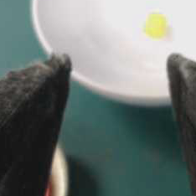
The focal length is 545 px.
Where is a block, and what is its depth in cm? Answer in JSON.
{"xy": [155, 25], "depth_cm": 37.6}
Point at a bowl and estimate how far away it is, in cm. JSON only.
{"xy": [158, 0], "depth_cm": 40.0}
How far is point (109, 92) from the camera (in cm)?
29.3
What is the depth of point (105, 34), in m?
0.383
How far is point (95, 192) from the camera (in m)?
0.332
